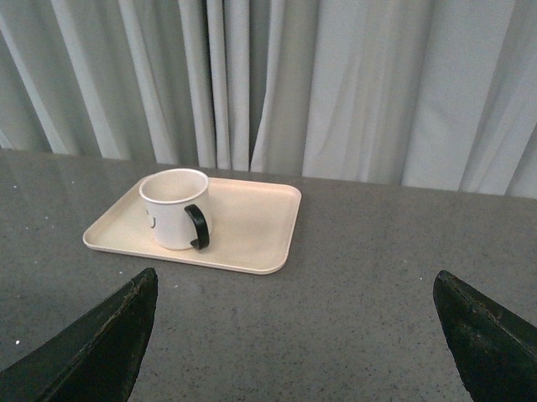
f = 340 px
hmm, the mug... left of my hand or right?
left
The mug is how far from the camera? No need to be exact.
504 millimetres
